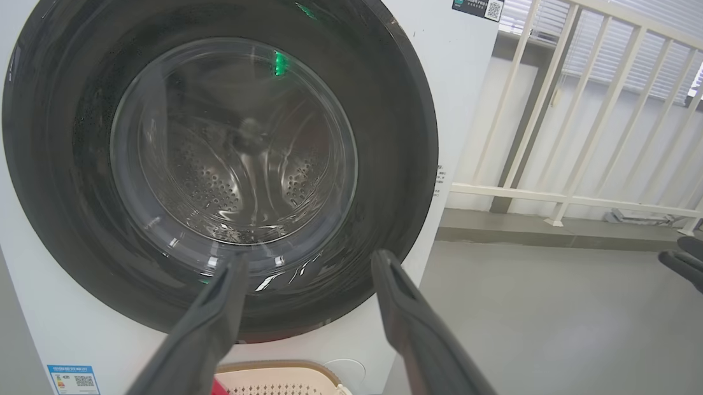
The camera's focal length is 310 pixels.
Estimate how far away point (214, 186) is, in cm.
42.6
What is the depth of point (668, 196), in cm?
162.9
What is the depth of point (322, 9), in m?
0.301
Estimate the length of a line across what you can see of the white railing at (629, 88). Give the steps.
Actual span: about 84.8 cm
Opposite edges: (589, 205), (653, 20)
Span in pixels = sqrt((653 - 589)^2 + (205 - 20)^2) = 196 px
